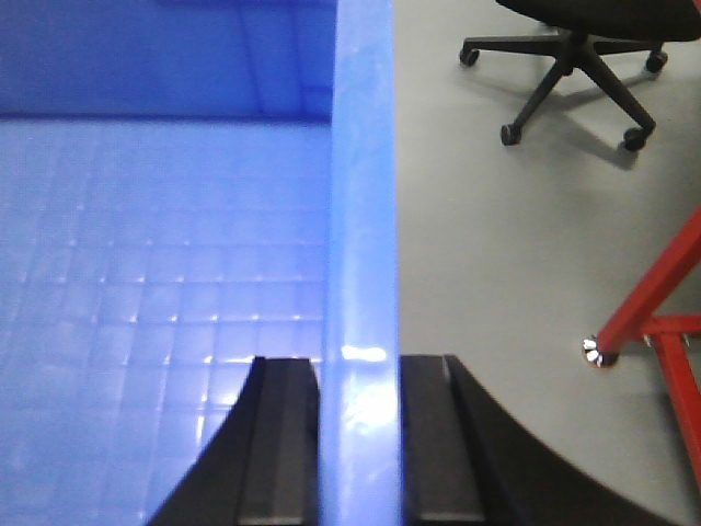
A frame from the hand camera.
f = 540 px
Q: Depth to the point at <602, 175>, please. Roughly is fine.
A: ~1.49m
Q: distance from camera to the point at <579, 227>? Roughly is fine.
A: ~1.41m
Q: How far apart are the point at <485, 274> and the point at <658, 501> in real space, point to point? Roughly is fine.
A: ~0.58m
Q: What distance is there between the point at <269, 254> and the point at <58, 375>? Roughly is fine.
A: ~0.12m
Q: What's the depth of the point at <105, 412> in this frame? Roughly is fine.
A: ~0.26m
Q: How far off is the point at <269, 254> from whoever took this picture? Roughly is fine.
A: ~0.30m
